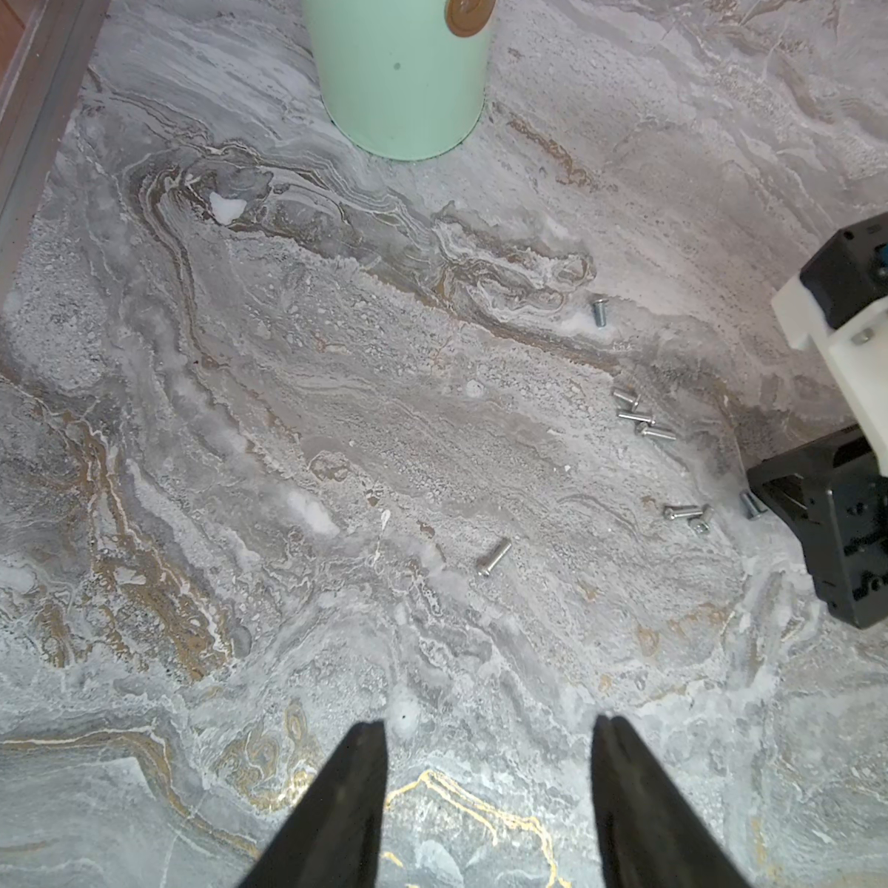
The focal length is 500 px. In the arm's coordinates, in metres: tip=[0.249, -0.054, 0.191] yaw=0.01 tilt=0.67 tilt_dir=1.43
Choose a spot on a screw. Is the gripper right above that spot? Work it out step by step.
Screw: at (488, 562)
Spot straight below the gripper: (450, 619)
Error right in the picture ≈ 0.020 m
Error up in the picture ≈ 0.029 m
Picture right, in the arm's axes = (cos(yaw), sin(yaw)) = (cos(0.01), sin(0.01)) = (1.000, 0.010)
Picture up, in the arm's axes = (-sin(yaw), cos(yaw)) = (-0.010, 1.000)
Move = error right × picture right + error up × picture up = 0.020 × (1.000, 0.010) + 0.029 × (-0.010, 1.000) = (0.020, 0.029) m
Target = tip + move = (0.249, -0.054) + (0.020, 0.029) = (0.269, -0.025) m
Distance to move = √(0.020² + 0.029²) = 0.035 m
Lined up (within 0.02 m)? 0.035 ≥ 0.02, so no
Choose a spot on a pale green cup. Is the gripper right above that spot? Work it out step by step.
Pale green cup: at (399, 53)
Spot straight below the gripper: (450, 619)
Error right in the picture ≈ -0.030 m
Error up in the picture ≈ 0.261 m
Picture right, in the arm's axes = (cos(yaw), sin(yaw)) = (cos(0.01), sin(0.01)) = (1.000, 0.010)
Picture up, in the arm's axes = (-sin(yaw), cos(yaw)) = (-0.010, 1.000)
Move = error right × picture right + error up × picture up = -0.030 × (1.000, 0.010) + 0.261 × (-0.010, 1.000) = (-0.033, 0.261) m
Target = tip + move = (0.249, -0.054) + (-0.033, 0.261) = (0.216, 0.207) m
Distance to move = √((-0.033)² + 0.261²) = 0.263 m
Lined up (within 0.02 m)? 0.263 ≥ 0.02, so no
